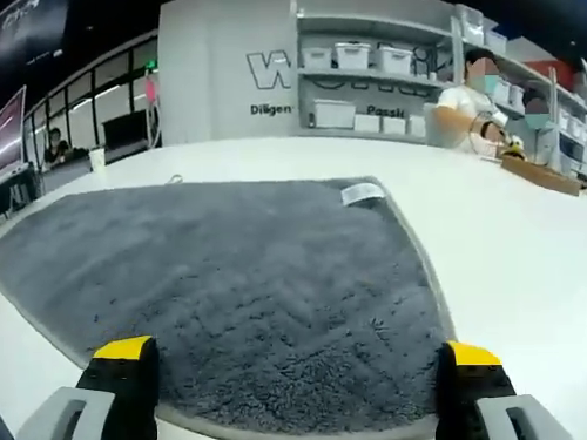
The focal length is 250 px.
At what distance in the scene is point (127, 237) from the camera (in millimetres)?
232

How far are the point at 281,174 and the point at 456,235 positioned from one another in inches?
12.75

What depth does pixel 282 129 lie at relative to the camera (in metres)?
2.660

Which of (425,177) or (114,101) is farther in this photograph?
(114,101)

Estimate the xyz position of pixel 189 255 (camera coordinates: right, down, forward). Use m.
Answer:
(-0.090, 0.030, 0.202)

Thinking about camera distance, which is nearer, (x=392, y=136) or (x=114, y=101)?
(x=392, y=136)

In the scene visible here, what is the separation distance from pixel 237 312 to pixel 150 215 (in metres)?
0.218

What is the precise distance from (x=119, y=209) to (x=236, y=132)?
2.604 meters

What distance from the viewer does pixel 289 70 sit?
7.828ft

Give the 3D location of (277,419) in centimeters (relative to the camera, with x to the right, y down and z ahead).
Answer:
(-0.6, 8.4, 8.0)

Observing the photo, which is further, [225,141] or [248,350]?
[225,141]

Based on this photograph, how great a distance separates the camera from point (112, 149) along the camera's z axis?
1.992 metres

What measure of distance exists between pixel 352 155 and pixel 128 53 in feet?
13.777

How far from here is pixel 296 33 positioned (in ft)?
5.590

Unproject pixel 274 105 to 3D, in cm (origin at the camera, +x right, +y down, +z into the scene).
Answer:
(-21.1, -128.6, 255.9)

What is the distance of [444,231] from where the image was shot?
24.5 cm

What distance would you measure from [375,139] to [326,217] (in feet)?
8.376

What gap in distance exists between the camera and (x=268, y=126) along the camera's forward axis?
8.715 feet

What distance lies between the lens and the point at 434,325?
121 millimetres

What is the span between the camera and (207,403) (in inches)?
3.37

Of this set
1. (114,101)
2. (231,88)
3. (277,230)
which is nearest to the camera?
(277,230)

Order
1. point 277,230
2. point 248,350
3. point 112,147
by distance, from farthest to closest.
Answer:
point 112,147, point 277,230, point 248,350

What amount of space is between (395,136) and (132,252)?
7.743 ft
